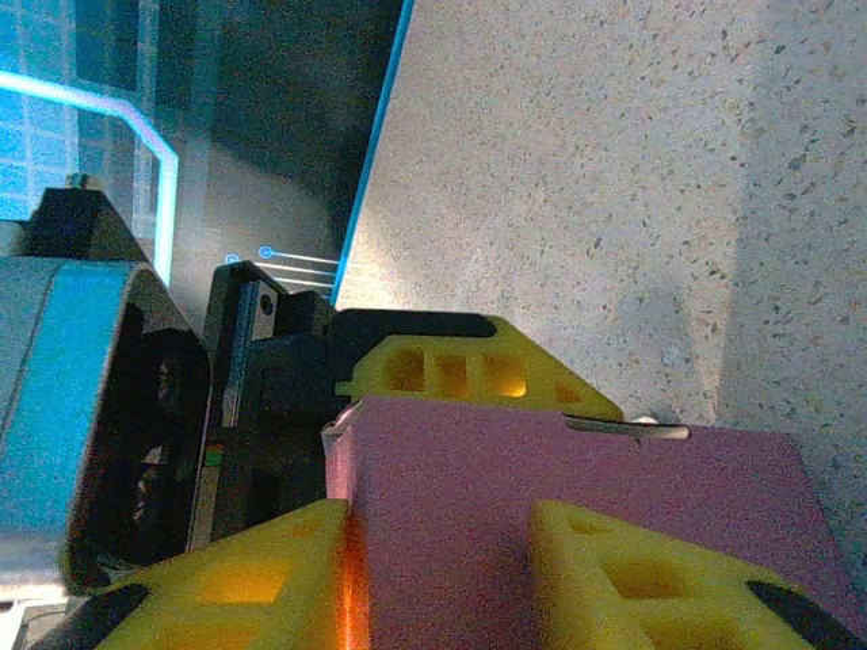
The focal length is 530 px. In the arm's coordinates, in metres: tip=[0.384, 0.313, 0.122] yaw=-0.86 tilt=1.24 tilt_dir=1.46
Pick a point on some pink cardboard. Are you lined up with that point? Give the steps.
Pink cardboard: at (440, 480)
Where the gripper would land if it went straight down: (689, 517)
Offset right in the picture ≈ 0.003 m
Offset up in the picture ≈ 0.008 m
Picture right, in the arm's axes = (cos(yaw), sin(yaw)) = (cos(-0.86), sin(-0.86)) = (0.652, -0.758)
Picture up, in the arm's axes = (-sin(yaw), cos(yaw)) = (0.758, 0.652)
Move = offset right · picture right + offset up · picture up = 0.003 · (0.652, -0.758) + 0.008 · (0.758, 0.652) = (0.008, 0.003) m
Goal = tip + move = (0.384, 0.313) + (0.008, 0.003) = (0.392, 0.316) m
Length of the move = √(0.008² + 0.003²) = 0.009 m
Lined up (within 0.02 m)? 0.009 < 0.02, so yes
